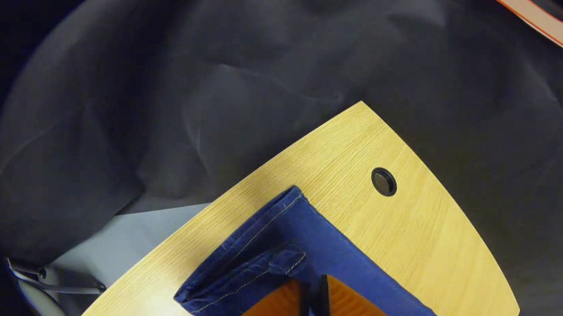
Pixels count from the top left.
Check which of the spot at (199, 166) and the light wooden table at (426, 235) is farther from the camera.
The spot at (199, 166).
Check which of the spot at (159, 293) and the spot at (444, 265) is farther from the camera.
The spot at (444, 265).
Check which of the spot at (444, 232) and the spot at (399, 143) is farther from the camera.
The spot at (399, 143).
Give me the direct distance from the light wooden table at (426, 235) to the spot at (159, 293). Use centimeters. A rough figure will do. Write numbers in words.
Forty-five centimetres.
Please tell me the depth of the spot at (353, 37) as seen from the camera. Use centimeters. A rough figure will do. Write numbers in words.
Thirty-eight centimetres.
Looking at this photo, what's the depth of the spot at (380, 172)? Use centimeters. A rough figure will do. Write numbers in words.
Thirty-eight centimetres.
